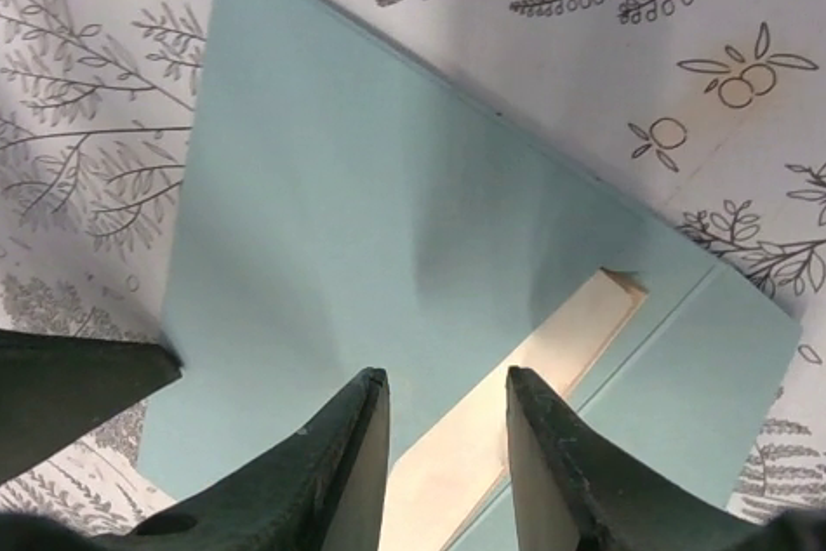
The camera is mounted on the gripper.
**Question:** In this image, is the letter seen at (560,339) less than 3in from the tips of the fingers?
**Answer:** Yes.

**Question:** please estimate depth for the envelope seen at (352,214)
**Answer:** 6.6in.

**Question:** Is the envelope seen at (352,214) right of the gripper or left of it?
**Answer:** Left.

